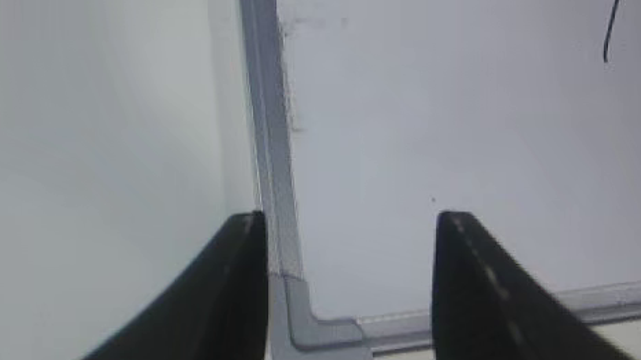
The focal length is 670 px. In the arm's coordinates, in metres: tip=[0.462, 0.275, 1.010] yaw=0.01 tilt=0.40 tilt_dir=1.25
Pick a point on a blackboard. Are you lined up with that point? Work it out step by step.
Blackboard: pixel (262, 50)
Where the gripper would land: (287, 160)
Gap right in the picture: about -0.012 m
Gap up in the picture: about 0.054 m
Picture right, in the arm's axes = (cos(yaw), sin(yaw)) = (cos(0.01), sin(0.01)) = (1.000, 0.010)
Picture up, in the arm's axes = (-sin(yaw), cos(yaw)) = (-0.010, 1.000)
Move = gap right * picture right + gap up * picture up = -0.012 * (1.000, 0.010) + 0.054 * (-0.010, 1.000) = (-0.013, 0.054) m
New position = tip + move = (0.462, 0.275) + (-0.013, 0.054) = (0.449, 0.329) m
Length of the move = sqrt((-0.013)^2 + 0.054^2) = 0.056 m
Lined up (within 0.02 m)? 0.056 >= 0.02, so no
